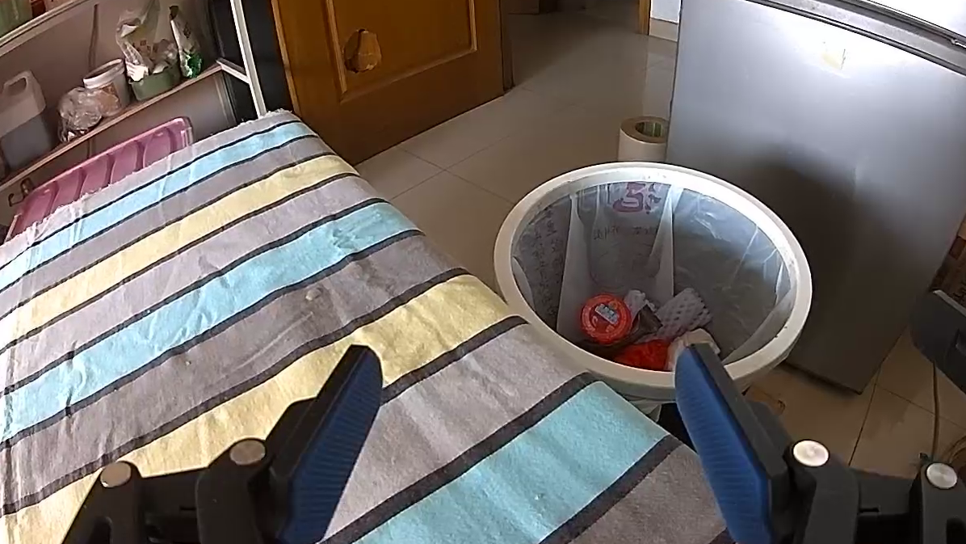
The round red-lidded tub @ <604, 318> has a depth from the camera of 46 cm.
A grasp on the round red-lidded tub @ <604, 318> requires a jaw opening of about 5 cm.
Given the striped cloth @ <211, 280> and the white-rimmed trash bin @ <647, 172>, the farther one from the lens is the white-rimmed trash bin.
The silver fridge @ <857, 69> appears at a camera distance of 49 cm.
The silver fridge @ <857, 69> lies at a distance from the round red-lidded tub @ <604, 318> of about 44 cm.
